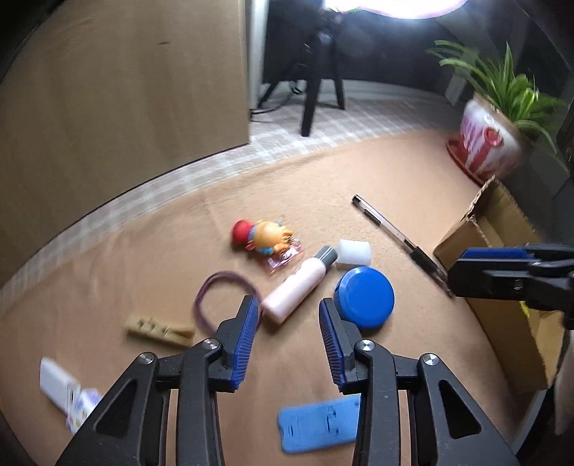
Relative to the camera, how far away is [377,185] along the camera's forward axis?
0.850 ft

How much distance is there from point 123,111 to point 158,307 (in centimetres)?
20.4

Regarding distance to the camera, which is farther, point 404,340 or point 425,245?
point 425,245

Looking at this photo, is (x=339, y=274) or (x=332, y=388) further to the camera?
(x=339, y=274)

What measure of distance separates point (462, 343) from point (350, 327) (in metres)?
0.19

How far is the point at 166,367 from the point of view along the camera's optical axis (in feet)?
0.22

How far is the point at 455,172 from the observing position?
1.045 feet

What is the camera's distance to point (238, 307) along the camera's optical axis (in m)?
0.17

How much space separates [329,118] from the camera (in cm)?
34.5

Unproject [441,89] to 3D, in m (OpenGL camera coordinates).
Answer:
(0.644, 0.640, -0.583)

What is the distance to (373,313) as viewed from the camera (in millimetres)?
164

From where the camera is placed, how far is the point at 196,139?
23.4 cm

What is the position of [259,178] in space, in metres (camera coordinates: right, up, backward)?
(-0.030, 0.073, -0.242)

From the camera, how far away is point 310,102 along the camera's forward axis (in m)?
0.28

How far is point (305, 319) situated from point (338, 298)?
31 millimetres

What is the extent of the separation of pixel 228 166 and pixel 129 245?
0.15 metres

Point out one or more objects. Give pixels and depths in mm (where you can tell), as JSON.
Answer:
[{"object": "blue round lid", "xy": [364, 298], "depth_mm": 170}, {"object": "white cap", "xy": [353, 251], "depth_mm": 195}, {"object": "pink bottle", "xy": [294, 287], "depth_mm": 163}, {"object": "potted plant", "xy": [495, 118]}, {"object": "purple rubber band", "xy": [215, 298]}, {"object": "wooden clothespin", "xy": [158, 328], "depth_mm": 144}]

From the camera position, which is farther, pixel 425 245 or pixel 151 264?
pixel 425 245
